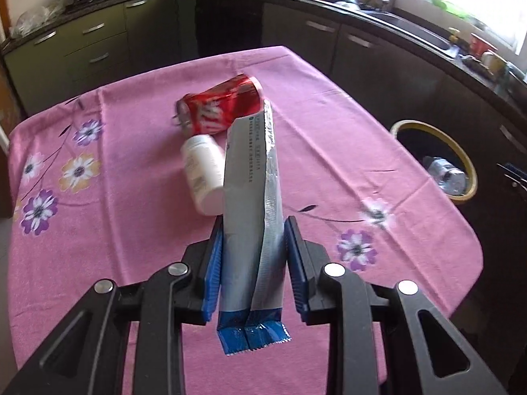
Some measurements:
straight-line distance the crushed red can near (x=209, y=111) to the white-and-blue wrapper near (x=253, y=257) ... 22.0 centimetres
gripper opening for the white-and-blue wrapper near (x=253, y=257) ... 2.6 centimetres
the crushed red can near (x=209, y=111)/the white bottle near (x=204, y=160) farther from lens ... the crushed red can
camera range to the white-and-blue wrapper near (x=253, y=257) ... 9.6 centimetres
